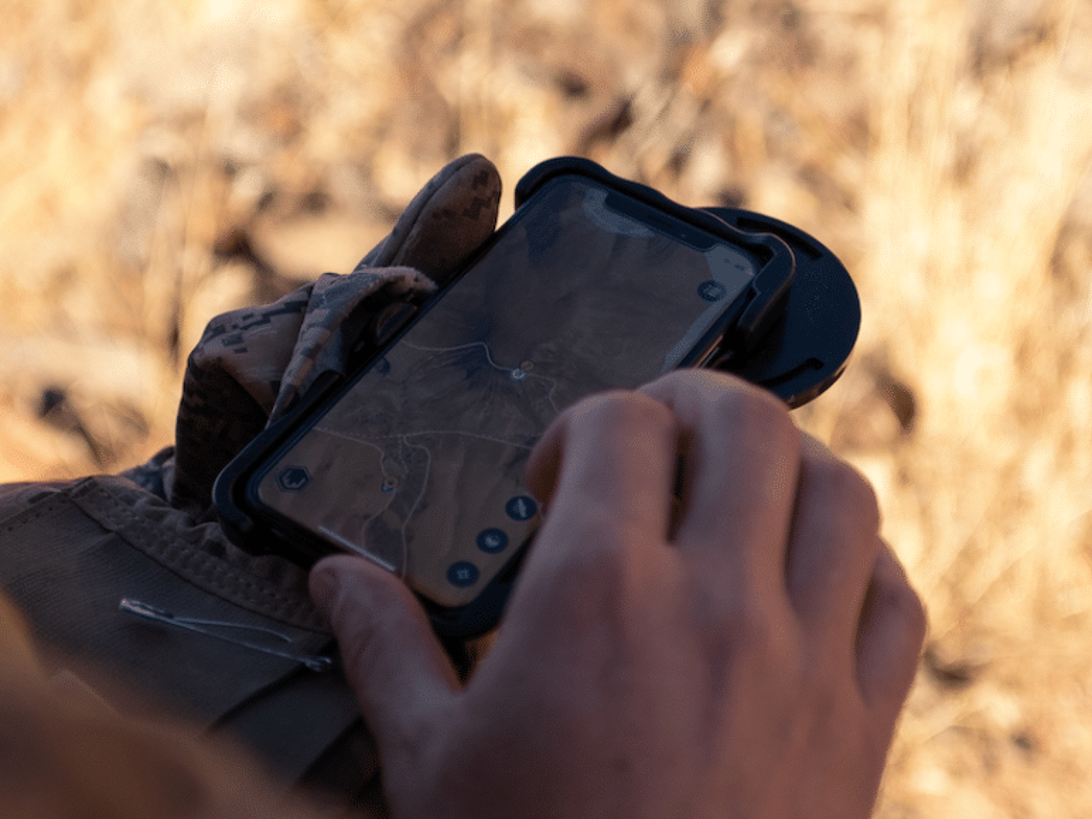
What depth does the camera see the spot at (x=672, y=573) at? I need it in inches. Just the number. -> 7.2
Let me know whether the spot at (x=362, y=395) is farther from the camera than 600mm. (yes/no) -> no
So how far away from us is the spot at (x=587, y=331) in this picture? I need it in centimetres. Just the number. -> 30.3
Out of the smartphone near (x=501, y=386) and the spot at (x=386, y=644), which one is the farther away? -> smartphone near (x=501, y=386)
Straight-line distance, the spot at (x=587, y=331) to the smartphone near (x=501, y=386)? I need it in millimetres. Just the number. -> 32
